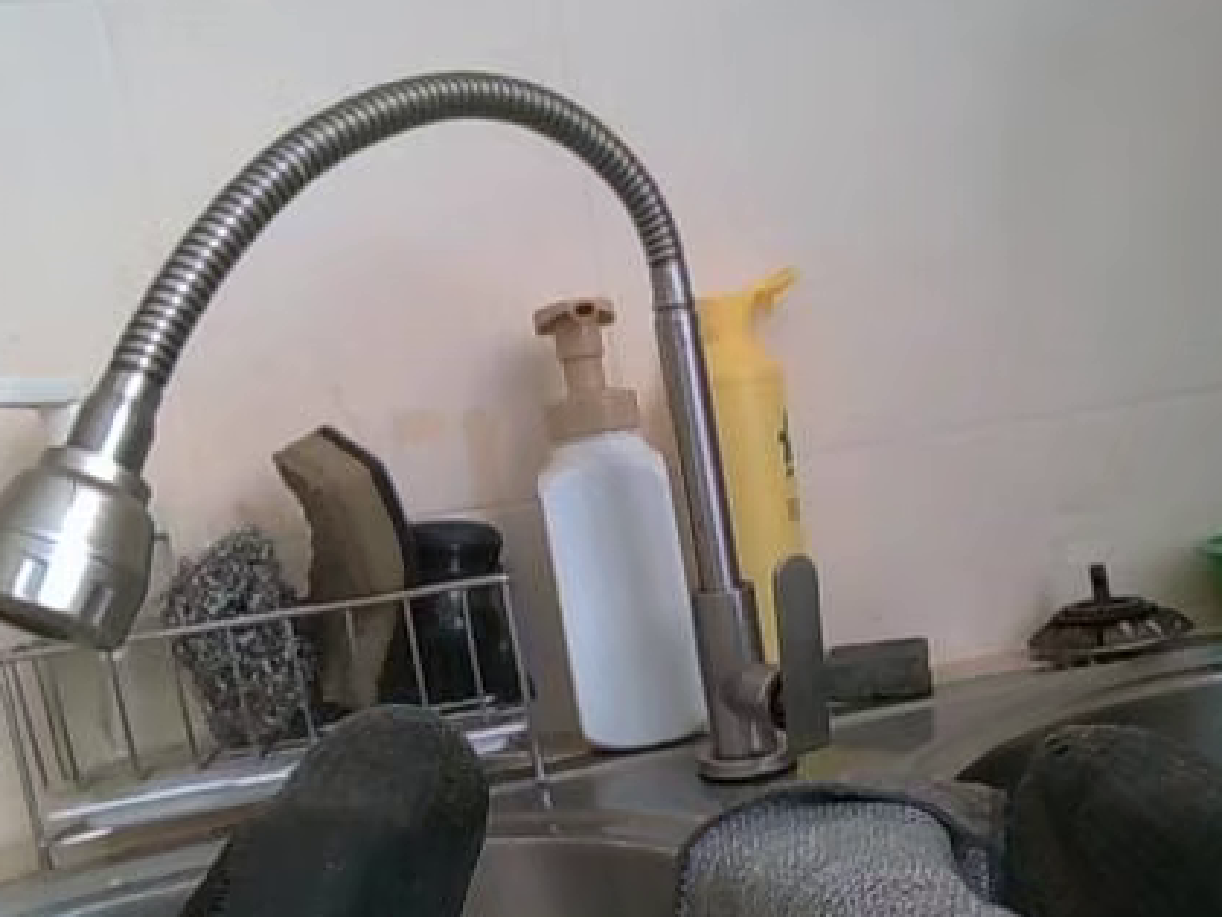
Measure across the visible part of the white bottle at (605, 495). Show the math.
Real span ≈ 19.0 cm
Opposite edges: (571, 300), (649, 744)
Apparent span = √((649 - 571)² + (744 - 300)²) = 451 px
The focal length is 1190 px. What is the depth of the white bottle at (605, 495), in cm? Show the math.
Depth = focal length × real span / apparent span = 1190 × 19.0 / 451 = 50.1 cm
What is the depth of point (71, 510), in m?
0.277
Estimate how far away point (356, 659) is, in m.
0.478
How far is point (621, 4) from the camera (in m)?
0.531
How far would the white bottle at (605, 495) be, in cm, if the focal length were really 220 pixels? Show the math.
Depth = focal length × real span / apparent span = 220 × 19.0 / 451 = 9.3 cm
